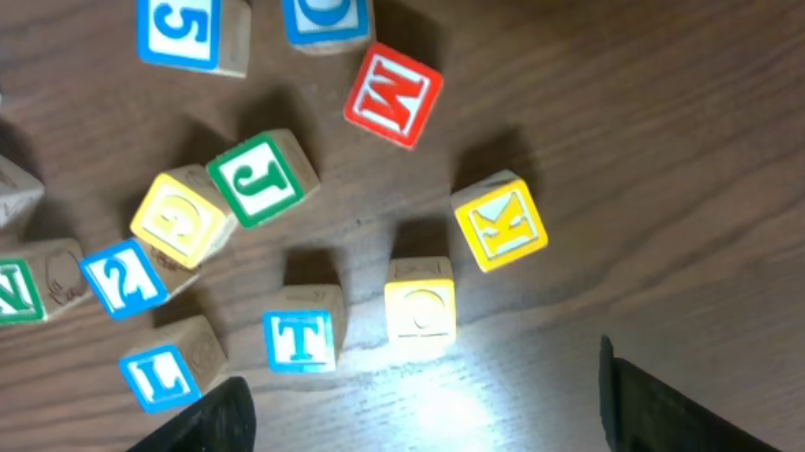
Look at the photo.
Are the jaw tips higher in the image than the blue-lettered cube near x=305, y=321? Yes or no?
No.
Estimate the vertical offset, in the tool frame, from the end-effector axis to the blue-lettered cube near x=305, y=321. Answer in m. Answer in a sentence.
For the arm to point straight at the blue-lettered cube near x=305, y=321, its up/down shift in the gripper's frame is 0.039 m down.
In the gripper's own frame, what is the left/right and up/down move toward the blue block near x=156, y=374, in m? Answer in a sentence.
Aligning the claw with the blue block near x=156, y=374 in the tool frame takes 0.119 m to the left and 0.066 m down.
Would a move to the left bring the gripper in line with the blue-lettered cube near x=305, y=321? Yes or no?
yes
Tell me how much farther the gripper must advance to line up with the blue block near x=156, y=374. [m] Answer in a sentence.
Along the gripper's pointing direction, the blue block near x=156, y=374 lies ahead of the fingertips by 0.085 m.
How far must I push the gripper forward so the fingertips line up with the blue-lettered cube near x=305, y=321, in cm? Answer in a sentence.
In the gripper's forward direction, the gap from the tips to the blue-lettered cube near x=305, y=321 measures 8.9 cm.
